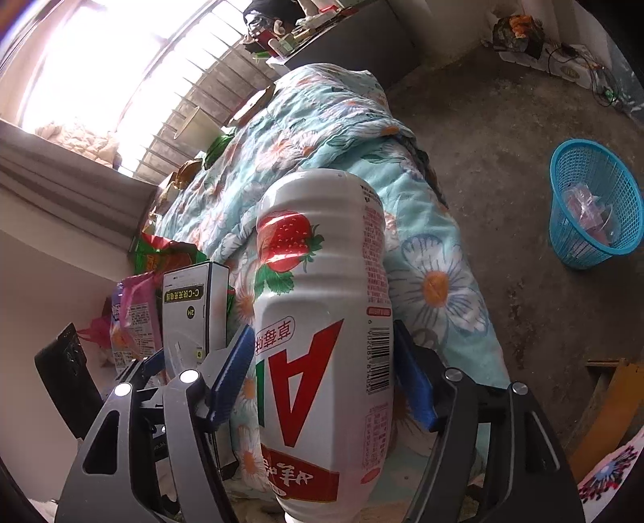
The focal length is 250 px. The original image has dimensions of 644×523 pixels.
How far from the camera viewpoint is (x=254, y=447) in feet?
0.49

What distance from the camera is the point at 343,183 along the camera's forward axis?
97 millimetres

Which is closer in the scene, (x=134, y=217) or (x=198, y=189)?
(x=198, y=189)

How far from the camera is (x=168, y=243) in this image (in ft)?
0.92

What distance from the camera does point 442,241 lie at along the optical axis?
0.13 m

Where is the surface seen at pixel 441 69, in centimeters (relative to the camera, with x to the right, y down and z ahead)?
(55.7, -89.4, 75.6)

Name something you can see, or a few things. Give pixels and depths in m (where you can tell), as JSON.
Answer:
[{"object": "blue mesh basket", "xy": [564, 225]}, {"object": "white strawberry drink bottle", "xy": [322, 322], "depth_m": 0.080}]

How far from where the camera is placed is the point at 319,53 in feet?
2.32

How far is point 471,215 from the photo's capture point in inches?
22.37

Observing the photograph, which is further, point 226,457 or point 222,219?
point 222,219

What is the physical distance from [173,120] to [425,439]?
253.2cm

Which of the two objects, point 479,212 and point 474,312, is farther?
point 479,212

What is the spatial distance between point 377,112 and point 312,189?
0.568 ft

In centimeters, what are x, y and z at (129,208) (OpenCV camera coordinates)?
(-118.9, -35.8, 119.2)

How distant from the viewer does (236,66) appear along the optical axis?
1534mm

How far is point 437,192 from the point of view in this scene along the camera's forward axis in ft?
0.91

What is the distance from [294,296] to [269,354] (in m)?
0.02

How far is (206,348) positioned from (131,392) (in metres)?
0.12
